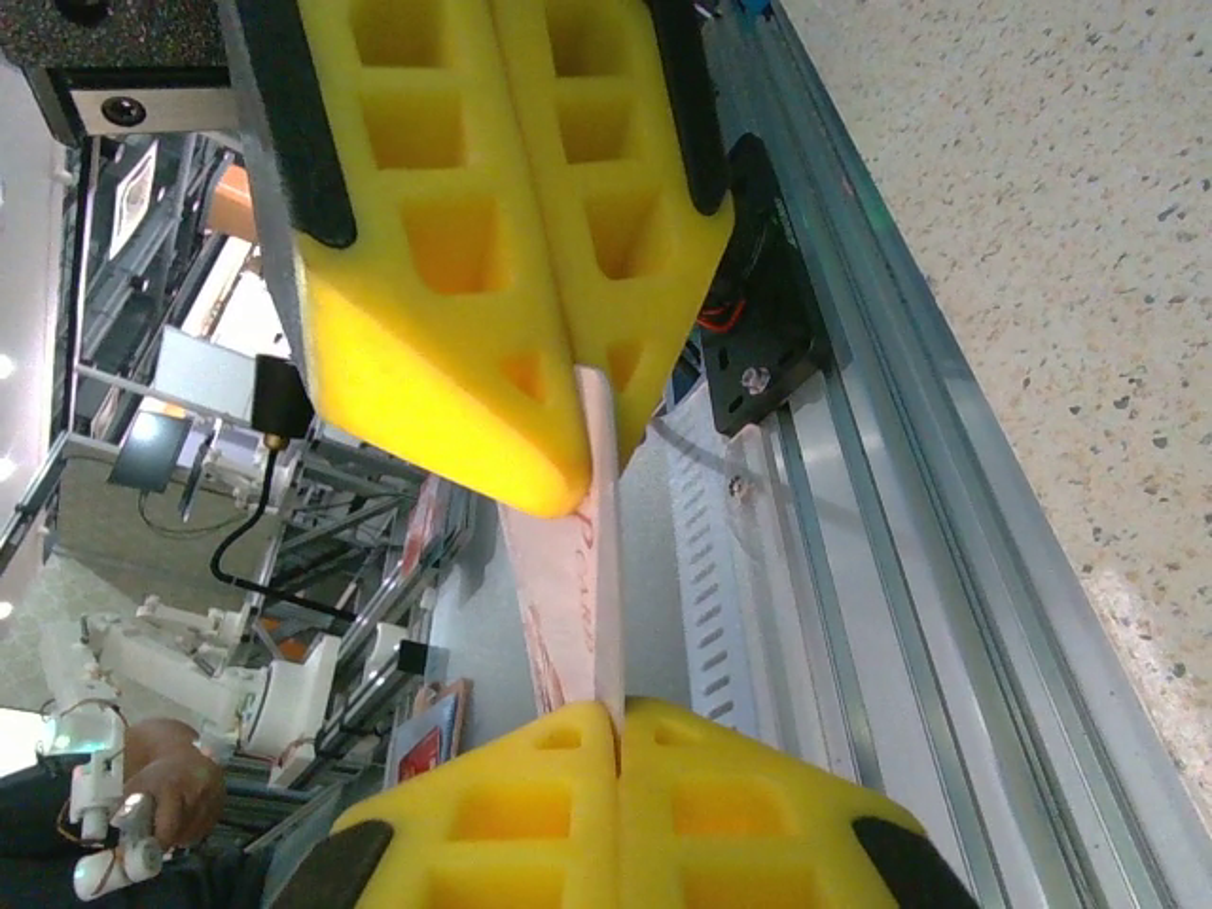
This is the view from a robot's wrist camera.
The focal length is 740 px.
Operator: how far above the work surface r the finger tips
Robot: 0.152 meters
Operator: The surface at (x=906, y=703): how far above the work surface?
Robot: 0.000 meters
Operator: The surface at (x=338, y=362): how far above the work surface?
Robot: 0.198 meters
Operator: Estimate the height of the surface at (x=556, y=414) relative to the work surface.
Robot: 0.177 meters
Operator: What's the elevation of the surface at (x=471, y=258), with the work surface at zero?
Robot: 0.189 meters
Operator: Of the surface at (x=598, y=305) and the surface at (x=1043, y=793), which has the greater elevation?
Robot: The surface at (x=598, y=305)
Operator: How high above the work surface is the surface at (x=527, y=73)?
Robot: 0.191 meters
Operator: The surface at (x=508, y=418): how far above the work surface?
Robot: 0.181 meters
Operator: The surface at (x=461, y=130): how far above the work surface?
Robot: 0.195 meters
